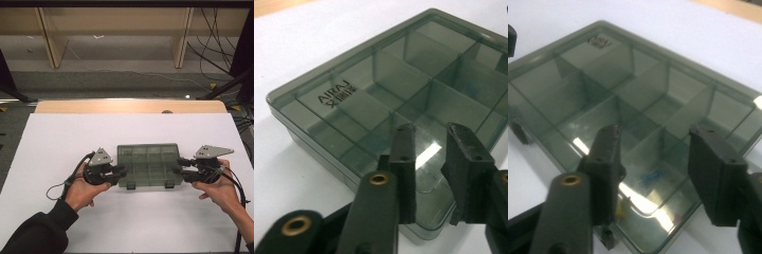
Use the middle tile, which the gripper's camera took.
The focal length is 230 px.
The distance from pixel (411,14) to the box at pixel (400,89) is eighteen centimetres.
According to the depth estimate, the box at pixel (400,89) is twenty-one centimetres from the camera.
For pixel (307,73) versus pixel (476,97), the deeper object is pixel (476,97).
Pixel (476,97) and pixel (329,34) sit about nineteen centimetres from each other.
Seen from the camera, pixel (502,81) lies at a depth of eighteen centimetres.
